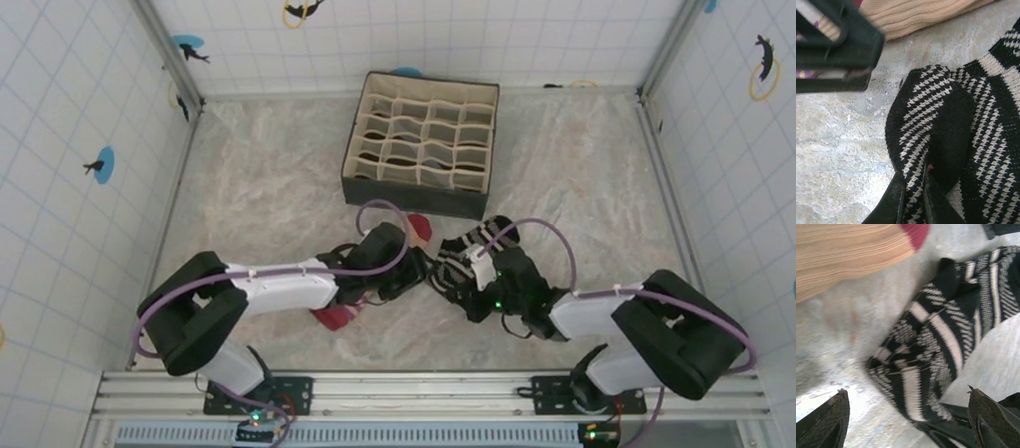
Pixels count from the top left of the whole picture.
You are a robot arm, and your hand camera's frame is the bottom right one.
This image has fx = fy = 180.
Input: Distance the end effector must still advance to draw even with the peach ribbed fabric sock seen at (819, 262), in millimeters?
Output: 20
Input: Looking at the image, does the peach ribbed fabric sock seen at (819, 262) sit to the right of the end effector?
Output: No
